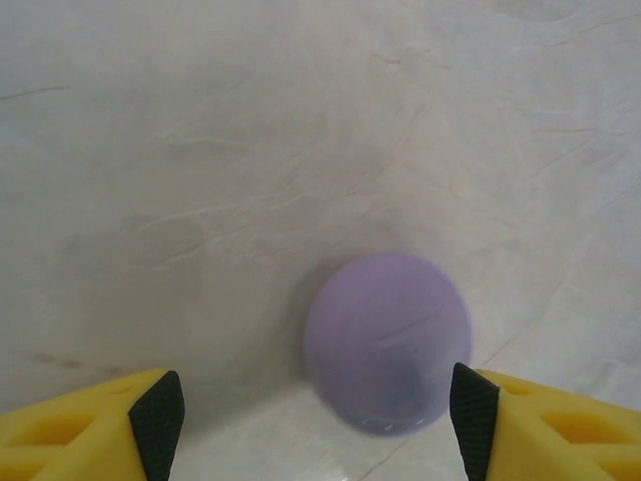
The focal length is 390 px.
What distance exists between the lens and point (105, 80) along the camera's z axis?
9.3 cm

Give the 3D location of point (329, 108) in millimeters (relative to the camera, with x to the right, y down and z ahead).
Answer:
(4, -39, 116)

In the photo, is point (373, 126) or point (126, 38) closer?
point (126, 38)

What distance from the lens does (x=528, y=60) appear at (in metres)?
0.151

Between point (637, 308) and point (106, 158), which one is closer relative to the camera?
point (106, 158)

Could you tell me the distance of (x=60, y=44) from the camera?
0.089 m

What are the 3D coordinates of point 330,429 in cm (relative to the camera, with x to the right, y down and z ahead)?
(0.4, 5.3, 11.2)

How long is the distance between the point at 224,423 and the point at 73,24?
10.3 centimetres

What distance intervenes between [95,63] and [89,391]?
0.073 m

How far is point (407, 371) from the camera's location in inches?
4.04

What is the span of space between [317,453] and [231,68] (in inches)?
4.27

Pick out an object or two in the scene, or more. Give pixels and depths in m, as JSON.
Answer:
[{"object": "table", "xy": [200, 150], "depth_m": 0.101}, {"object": "round lavender puck", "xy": [388, 341], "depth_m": 0.101}]

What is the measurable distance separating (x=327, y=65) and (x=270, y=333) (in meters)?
0.079

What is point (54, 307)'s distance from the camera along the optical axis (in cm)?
8.7

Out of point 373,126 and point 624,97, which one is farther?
point 624,97

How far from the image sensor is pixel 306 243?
0.111 metres

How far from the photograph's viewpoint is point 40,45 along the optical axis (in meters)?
0.088

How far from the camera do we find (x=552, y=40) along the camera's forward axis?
0.514 ft
